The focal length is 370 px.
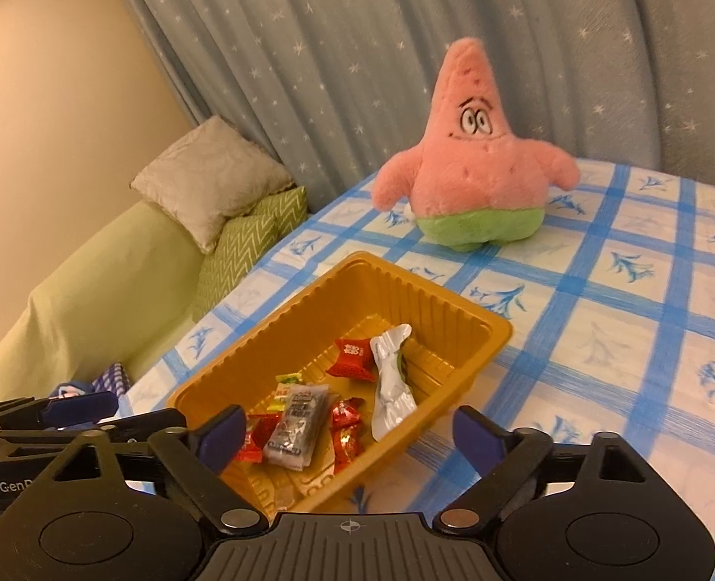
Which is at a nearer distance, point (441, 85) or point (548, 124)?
point (441, 85)

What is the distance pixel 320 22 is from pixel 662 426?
3.151 feet

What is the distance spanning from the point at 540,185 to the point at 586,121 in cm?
27.0

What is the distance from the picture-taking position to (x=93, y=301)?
1.04 m

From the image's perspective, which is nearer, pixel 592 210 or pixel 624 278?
pixel 624 278

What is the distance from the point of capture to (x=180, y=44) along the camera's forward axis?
3.515ft

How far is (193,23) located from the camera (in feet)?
3.18

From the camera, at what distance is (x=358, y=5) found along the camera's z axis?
2.052 ft

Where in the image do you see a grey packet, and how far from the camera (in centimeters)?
(297, 422), 31.4 centimeters

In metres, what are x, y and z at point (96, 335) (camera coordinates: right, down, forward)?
(-0.892, 0.135, 1.046)

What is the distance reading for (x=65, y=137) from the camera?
106.2 cm

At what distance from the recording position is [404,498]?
249 mm

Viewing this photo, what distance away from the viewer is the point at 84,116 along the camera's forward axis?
1.10m

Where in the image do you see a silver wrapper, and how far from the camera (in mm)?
(391,380), 315 mm

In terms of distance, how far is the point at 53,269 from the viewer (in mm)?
1112

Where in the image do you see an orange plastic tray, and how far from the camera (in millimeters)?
(276, 335), 380 millimeters

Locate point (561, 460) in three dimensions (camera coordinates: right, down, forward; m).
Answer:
(0.050, 0.040, 0.075)

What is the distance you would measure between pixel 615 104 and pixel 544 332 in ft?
1.35

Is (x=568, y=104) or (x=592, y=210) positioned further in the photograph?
(x=568, y=104)

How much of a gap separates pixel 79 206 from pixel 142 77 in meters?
0.61
